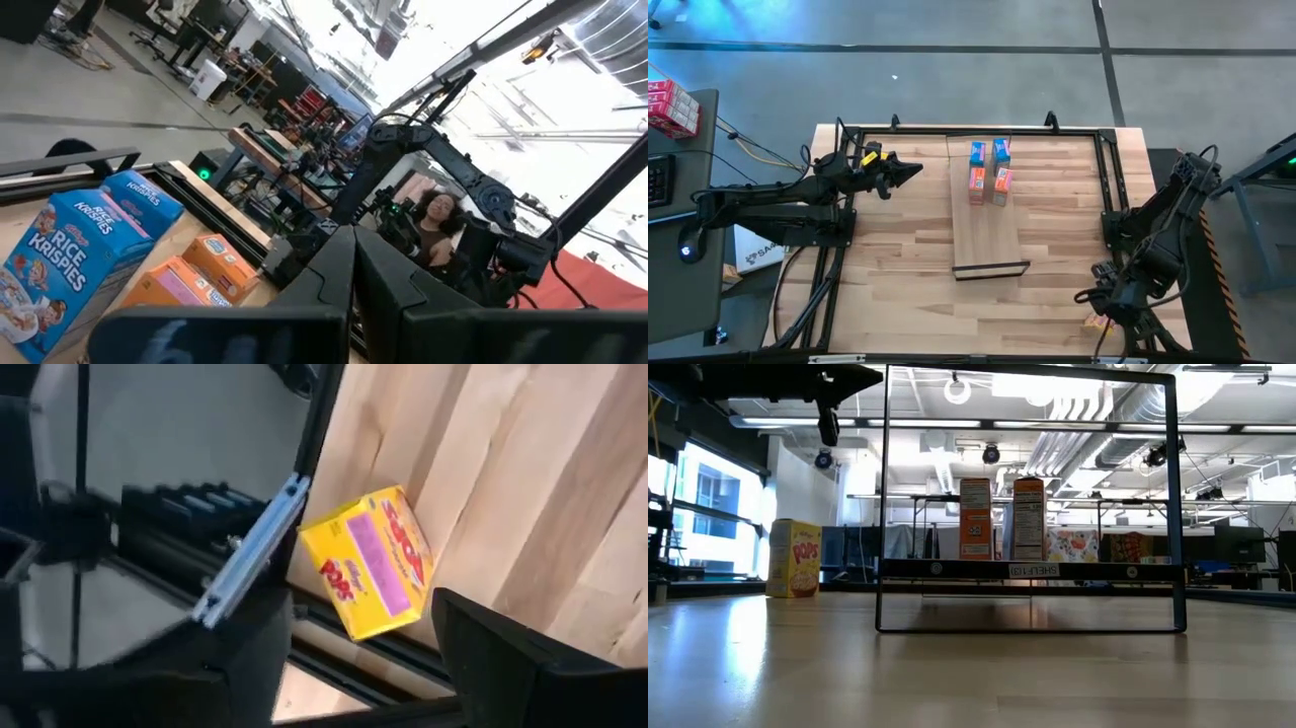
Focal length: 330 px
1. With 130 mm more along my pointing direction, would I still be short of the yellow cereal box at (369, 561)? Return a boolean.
False
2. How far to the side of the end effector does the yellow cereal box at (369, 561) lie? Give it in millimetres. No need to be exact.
Right: 10 mm
